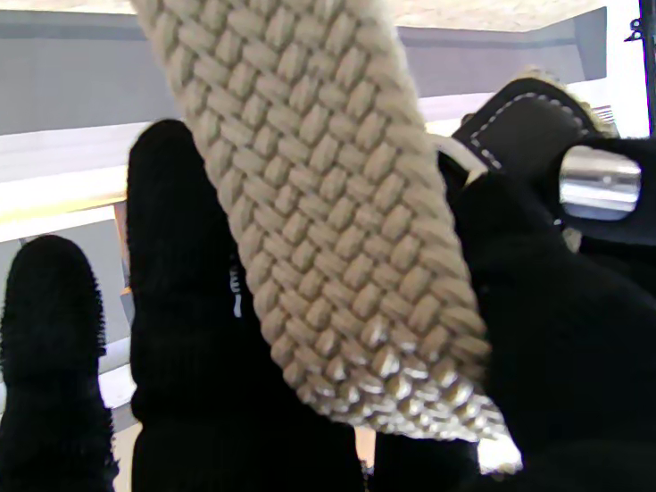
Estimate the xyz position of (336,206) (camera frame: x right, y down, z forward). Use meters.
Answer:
(0.001, -0.006, 0.073)

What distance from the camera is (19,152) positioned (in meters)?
0.32

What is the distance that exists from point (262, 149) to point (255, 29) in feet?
0.05

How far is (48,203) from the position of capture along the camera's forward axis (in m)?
0.32

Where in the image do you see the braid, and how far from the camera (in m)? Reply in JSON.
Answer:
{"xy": [334, 203], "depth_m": 0.073}

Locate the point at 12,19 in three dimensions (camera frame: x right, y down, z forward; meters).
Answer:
(-0.220, -0.158, 0.330)

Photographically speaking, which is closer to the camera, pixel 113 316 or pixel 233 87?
pixel 233 87

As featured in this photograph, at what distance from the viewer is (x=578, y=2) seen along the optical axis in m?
0.72

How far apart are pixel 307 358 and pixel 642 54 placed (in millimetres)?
1066

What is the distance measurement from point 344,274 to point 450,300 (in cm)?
1.6

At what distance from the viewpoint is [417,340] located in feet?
0.23

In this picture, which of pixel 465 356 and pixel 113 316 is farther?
pixel 113 316

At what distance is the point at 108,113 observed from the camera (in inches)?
14.30

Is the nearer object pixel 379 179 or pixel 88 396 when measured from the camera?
pixel 379 179

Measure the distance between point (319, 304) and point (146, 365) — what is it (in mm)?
33

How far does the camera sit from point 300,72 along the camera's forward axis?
7.1 cm

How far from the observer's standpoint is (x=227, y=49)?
0.07 m

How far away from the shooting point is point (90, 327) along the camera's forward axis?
0.09 metres
